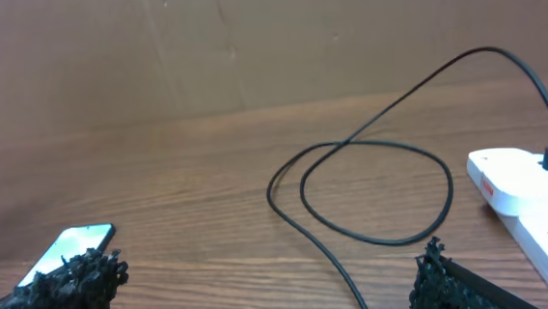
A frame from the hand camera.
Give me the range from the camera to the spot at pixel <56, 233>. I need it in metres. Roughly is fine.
0.42 metres
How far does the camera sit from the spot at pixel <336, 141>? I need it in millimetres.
473 millimetres
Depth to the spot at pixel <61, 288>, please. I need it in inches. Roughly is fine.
3 inches
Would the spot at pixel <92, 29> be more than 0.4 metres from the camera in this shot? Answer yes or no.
yes
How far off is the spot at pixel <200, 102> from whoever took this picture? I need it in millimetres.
652 millimetres
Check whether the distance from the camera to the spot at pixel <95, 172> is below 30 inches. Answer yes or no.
yes
